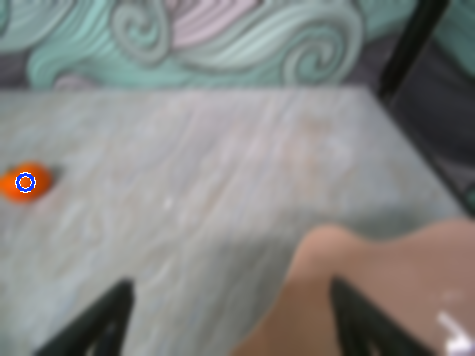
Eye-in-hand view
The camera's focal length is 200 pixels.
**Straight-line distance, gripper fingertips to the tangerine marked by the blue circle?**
around 25.4 centimetres

